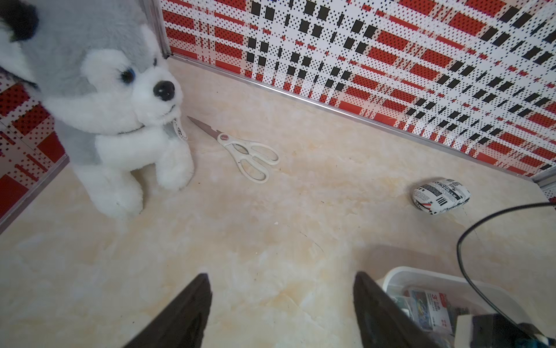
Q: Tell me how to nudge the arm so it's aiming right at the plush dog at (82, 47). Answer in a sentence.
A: Correction is 5.6 inches to the left and 3.9 inches up.
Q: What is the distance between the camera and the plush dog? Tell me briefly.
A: Close to 5.4 inches.
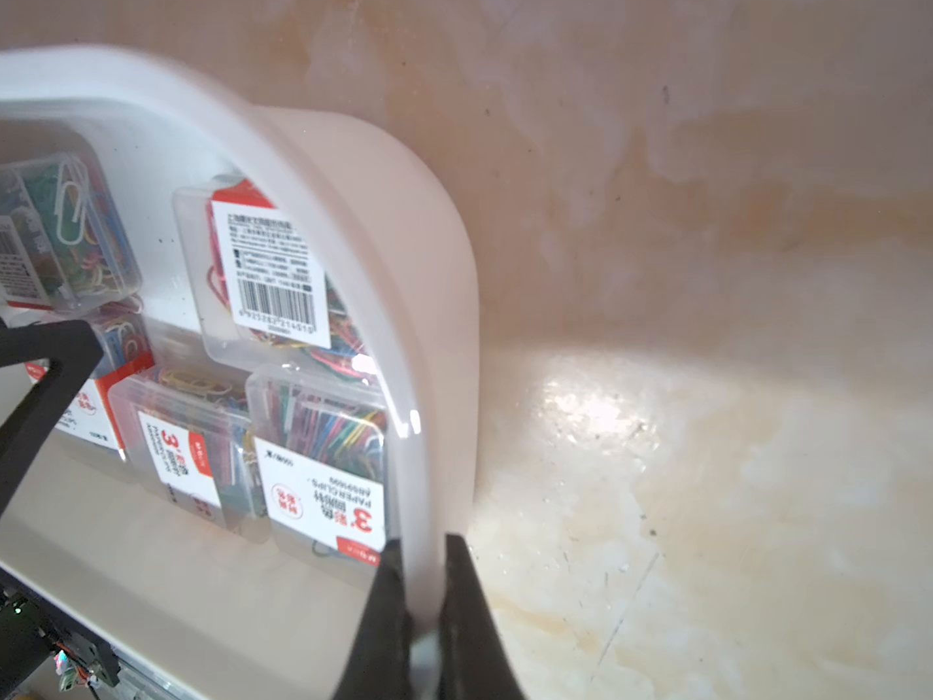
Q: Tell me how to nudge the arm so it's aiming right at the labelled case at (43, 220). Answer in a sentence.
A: Correction is 5.3 inches to the left and 1.9 inches up.
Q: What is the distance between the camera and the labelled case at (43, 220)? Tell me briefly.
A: Close to 6.1 inches.
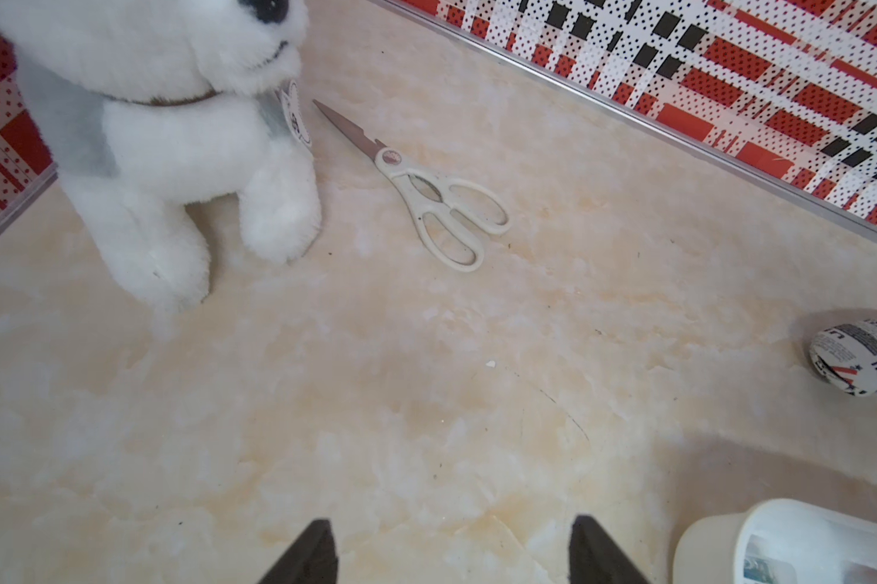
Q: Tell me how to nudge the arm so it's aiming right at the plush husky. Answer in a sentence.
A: Correction is 4.2 inches to the left and 4.0 inches up.
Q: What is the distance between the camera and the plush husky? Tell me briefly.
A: Close to 5.6 inches.
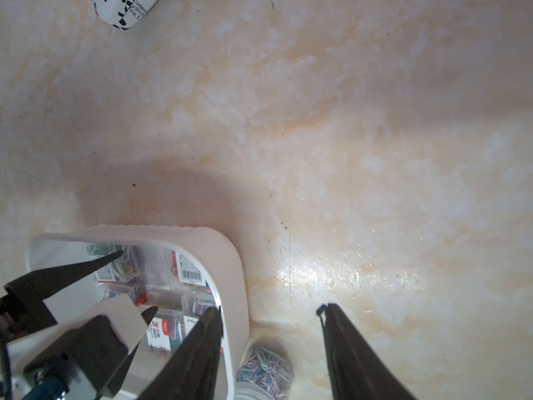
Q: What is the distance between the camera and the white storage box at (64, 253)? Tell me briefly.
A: Close to 10.6 inches.
